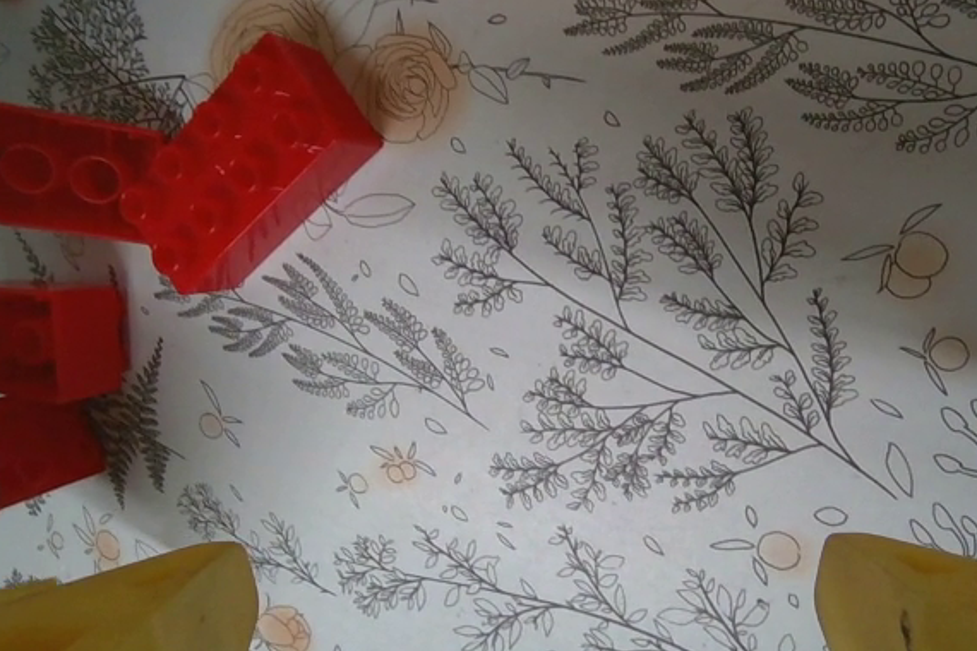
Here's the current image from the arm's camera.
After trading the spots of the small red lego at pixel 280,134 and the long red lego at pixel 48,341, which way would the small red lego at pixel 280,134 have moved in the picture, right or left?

left

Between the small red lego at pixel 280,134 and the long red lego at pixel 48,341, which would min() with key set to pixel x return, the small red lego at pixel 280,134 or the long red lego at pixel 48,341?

the long red lego

